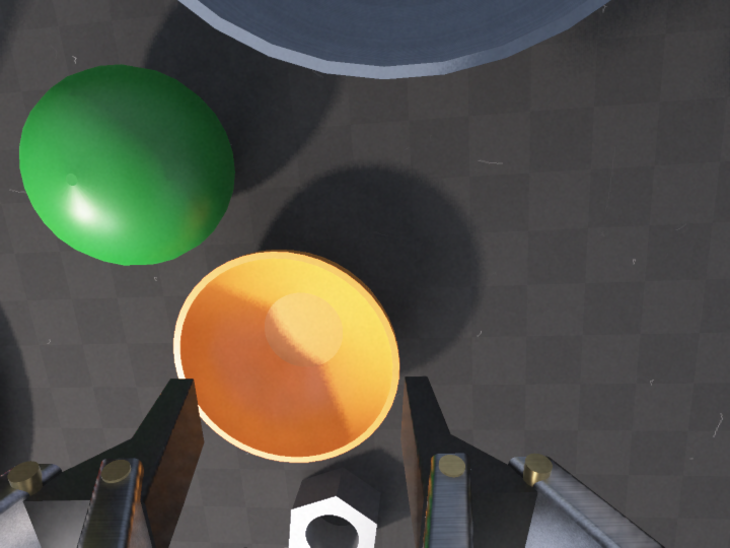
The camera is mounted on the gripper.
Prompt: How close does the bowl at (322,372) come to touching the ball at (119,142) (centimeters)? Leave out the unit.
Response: 1.0

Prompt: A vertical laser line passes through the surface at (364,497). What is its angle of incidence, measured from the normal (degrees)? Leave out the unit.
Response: 90

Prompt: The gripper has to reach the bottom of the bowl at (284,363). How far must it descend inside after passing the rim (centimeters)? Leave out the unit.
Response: 3.2

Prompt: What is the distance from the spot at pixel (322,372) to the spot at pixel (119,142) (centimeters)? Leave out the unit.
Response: 12.5

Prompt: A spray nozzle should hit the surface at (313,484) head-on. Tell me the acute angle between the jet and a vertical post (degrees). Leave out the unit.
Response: 90

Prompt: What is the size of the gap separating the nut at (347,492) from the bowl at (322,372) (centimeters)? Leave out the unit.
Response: 3.0

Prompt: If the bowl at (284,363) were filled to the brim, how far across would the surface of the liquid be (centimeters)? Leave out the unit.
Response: 8.2

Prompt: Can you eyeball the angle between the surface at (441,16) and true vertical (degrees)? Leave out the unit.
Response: 41

